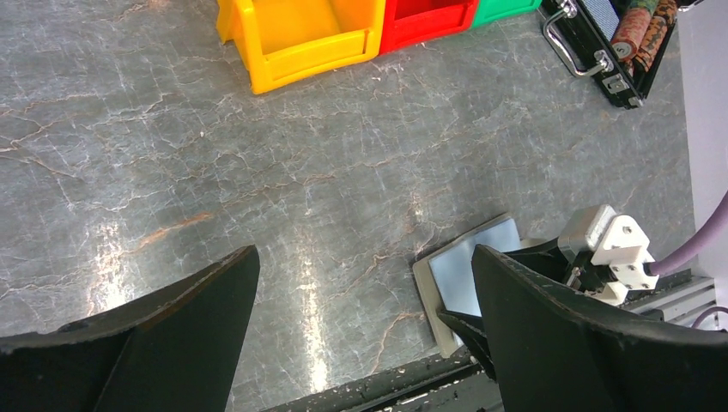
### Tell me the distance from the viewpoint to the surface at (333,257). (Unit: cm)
It's 33.9 centimeters away.

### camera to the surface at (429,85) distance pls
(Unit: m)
0.398 meters, roughly.

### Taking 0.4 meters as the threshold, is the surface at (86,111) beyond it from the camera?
Nope.

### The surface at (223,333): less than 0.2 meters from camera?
Yep.

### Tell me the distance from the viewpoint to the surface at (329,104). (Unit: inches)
Roughly 13.5 inches from the viewpoint.

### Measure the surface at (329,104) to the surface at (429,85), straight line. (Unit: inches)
Around 4.7 inches.

